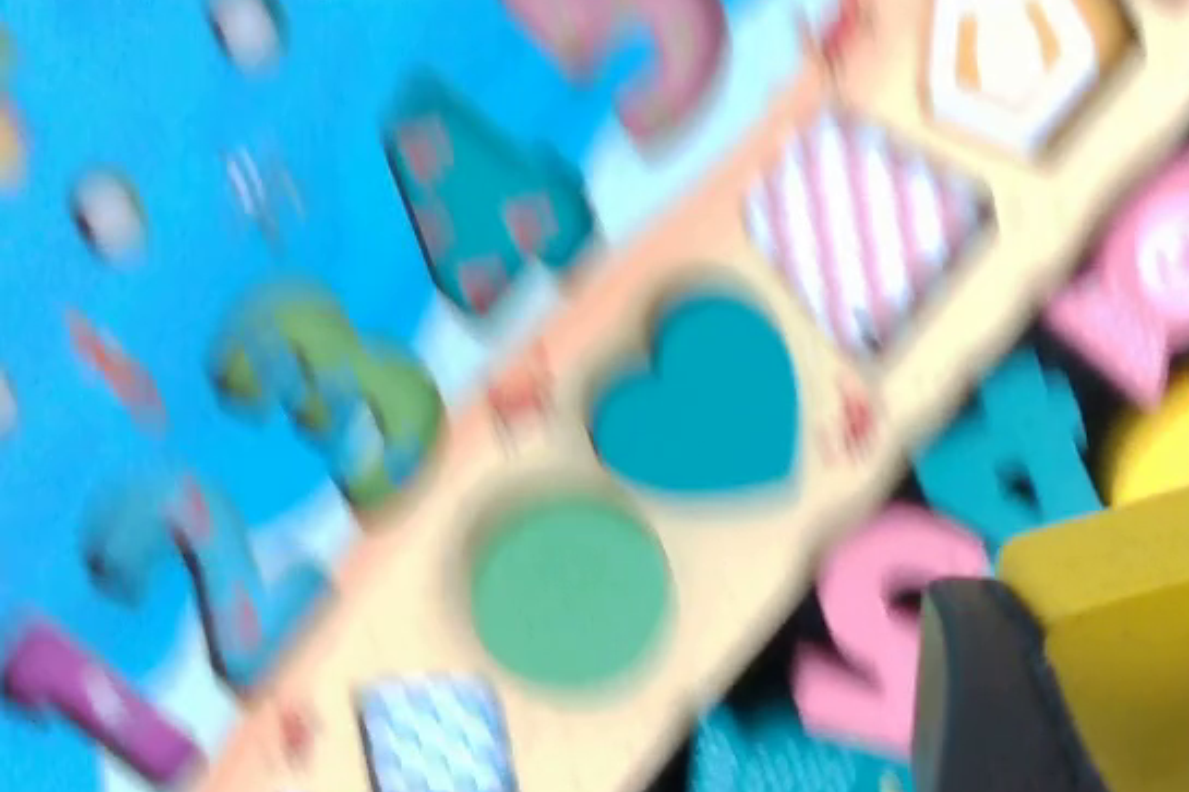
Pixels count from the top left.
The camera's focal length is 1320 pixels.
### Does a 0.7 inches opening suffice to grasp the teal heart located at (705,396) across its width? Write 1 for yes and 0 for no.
0

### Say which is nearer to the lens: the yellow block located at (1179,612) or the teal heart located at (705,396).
The yellow block, I think.

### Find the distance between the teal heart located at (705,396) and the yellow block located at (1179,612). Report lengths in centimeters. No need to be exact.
It comes to 12 centimeters.

